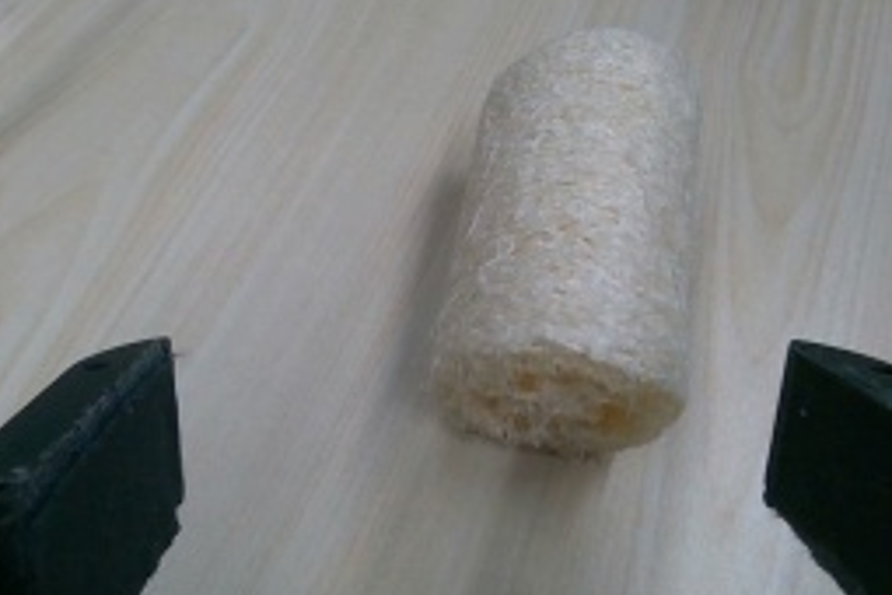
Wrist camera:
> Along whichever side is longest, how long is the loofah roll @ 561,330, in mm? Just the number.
87
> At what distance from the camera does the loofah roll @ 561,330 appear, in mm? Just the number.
122
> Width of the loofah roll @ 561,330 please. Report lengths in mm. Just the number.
43
